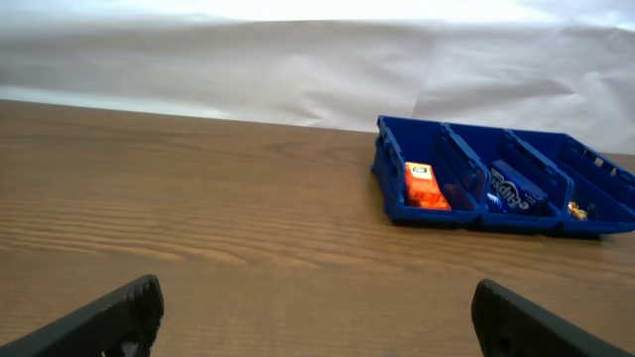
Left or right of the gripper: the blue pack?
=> Looks like right.
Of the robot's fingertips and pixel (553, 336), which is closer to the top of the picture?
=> The robot's fingertips are closer to the top edge than pixel (553, 336).
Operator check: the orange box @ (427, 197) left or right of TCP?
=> The answer is right.
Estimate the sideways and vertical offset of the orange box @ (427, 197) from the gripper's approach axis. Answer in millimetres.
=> Shift 124 millimeters to the right and 120 millimeters down.
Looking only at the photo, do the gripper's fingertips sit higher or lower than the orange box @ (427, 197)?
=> The gripper's fingertips are lower in the photo.
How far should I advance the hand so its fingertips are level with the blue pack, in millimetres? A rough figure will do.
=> Around 291 millimeters to go.
